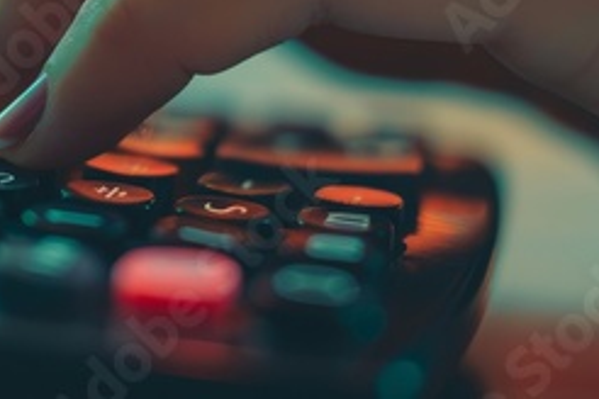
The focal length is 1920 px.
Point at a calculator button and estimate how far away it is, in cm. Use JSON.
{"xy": [322, 164], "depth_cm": 25.3}
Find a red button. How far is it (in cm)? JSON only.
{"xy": [176, 285], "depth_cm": 20.6}
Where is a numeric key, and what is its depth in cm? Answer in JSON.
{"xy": [45, 278], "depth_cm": 20.4}
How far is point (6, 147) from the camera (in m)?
0.246
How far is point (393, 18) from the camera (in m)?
0.242
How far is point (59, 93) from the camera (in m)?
0.246
